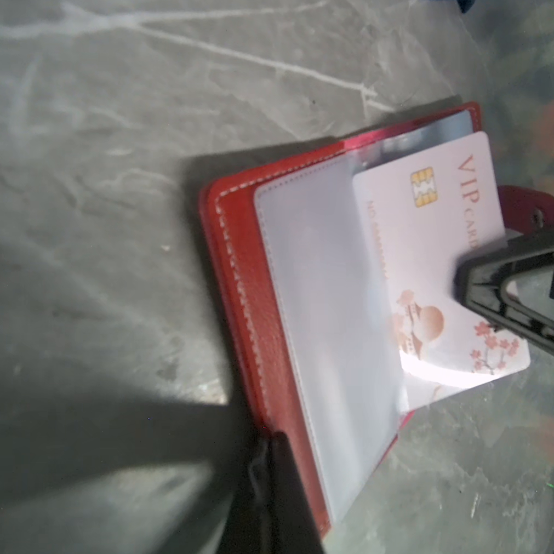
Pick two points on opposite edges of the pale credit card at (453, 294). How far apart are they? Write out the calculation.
Real span ≈ 8.5 cm
Edges: (417, 152), (476, 384)
Span in the image = √((476 - 417)² + (384 - 152)²) = 239 px
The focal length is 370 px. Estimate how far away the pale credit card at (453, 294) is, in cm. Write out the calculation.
Distance from the camera = focal length × real span / span in the image = 370 × 8.5 / 239 = 13.2 cm
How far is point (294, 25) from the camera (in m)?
0.10
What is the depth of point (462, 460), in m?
0.19
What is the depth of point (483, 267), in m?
0.12
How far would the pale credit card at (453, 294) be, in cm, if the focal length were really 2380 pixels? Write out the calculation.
Distance from the camera = focal length × real span / span in the image = 2380 × 8.5 / 239 = 84.6 cm
